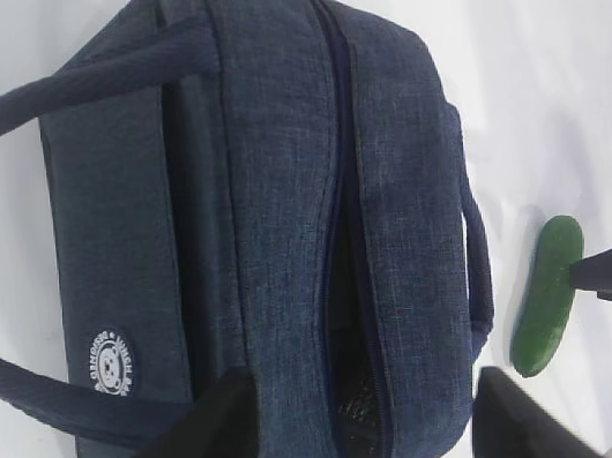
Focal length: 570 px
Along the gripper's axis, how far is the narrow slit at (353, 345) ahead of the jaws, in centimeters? 10.1 centimeters from the fingertips.
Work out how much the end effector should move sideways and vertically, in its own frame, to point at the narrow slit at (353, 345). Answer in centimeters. Shift 0.4 centimeters to the left and 4.3 centimeters down.
